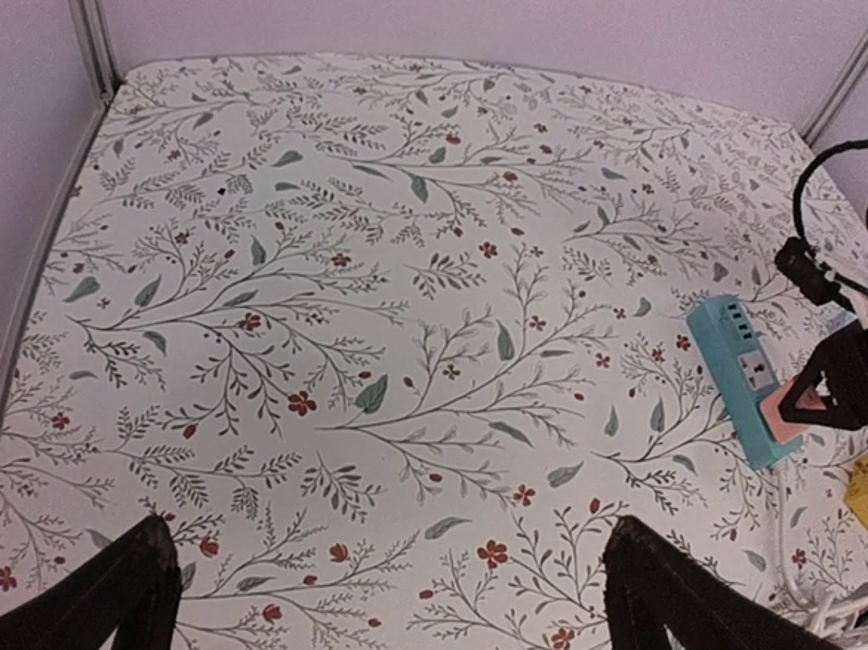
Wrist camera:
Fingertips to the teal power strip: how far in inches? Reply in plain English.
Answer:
Distance from the claw tips to the teal power strip is estimated at 15.5 inches.
